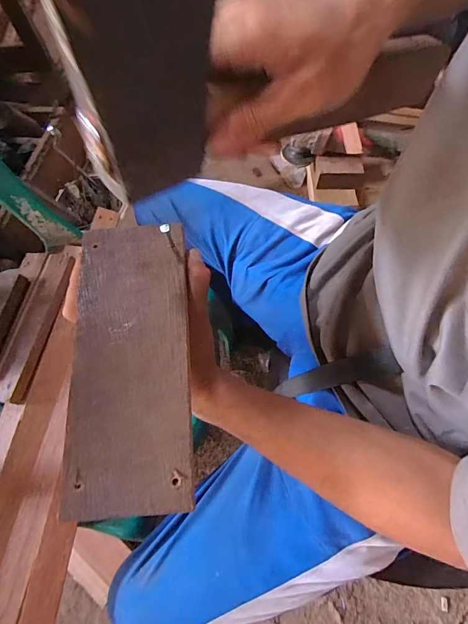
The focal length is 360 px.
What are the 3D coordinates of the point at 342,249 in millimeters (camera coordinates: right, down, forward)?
(124, -72, 412)

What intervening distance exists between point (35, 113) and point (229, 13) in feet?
4.101

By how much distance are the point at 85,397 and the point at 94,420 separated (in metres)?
0.017

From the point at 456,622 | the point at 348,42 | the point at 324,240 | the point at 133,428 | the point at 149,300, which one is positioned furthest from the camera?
the point at 456,622

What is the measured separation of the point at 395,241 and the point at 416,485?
0.581 ft

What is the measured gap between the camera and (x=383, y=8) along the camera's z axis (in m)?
0.199

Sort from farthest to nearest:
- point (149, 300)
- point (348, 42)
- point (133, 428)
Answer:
point (149, 300), point (133, 428), point (348, 42)

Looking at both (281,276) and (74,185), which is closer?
(281,276)

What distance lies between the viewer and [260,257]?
504 mm

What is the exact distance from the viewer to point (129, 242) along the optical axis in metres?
0.294

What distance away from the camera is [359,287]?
369 mm

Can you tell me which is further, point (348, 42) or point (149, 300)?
point (149, 300)

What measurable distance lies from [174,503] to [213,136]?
21.7cm

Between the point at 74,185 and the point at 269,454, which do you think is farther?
the point at 74,185

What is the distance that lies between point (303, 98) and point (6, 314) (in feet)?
1.529

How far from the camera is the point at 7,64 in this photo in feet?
4.891

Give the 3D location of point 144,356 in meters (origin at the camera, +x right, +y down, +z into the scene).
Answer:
(-0.064, 0.032, 0.256)

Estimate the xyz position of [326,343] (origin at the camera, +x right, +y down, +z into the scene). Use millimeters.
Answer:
(97, 33, 381)

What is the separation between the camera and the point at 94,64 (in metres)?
0.146

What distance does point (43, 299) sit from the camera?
1.647 feet

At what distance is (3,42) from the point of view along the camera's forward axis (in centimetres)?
142.1

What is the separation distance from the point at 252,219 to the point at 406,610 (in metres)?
0.872

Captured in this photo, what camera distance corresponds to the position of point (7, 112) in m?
1.098
